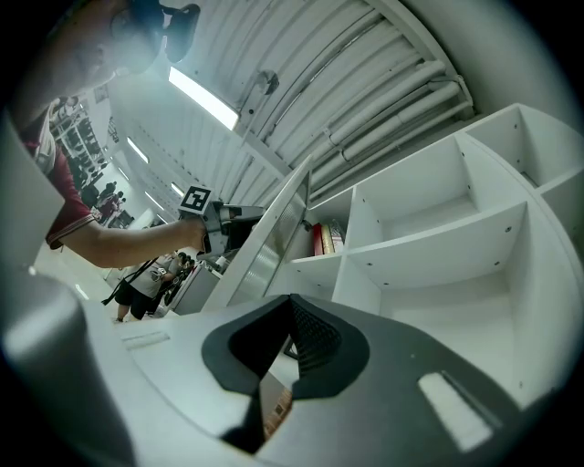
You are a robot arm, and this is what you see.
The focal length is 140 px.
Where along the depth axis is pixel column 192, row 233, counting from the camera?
24.8 centimeters

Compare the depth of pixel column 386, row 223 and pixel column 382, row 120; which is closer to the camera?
pixel column 386, row 223

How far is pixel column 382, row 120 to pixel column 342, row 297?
134.3 centimeters

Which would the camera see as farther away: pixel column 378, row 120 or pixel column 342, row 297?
pixel column 378, row 120

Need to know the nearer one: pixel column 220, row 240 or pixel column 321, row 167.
pixel column 220, row 240

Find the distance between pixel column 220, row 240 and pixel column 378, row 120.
138.7 centimeters

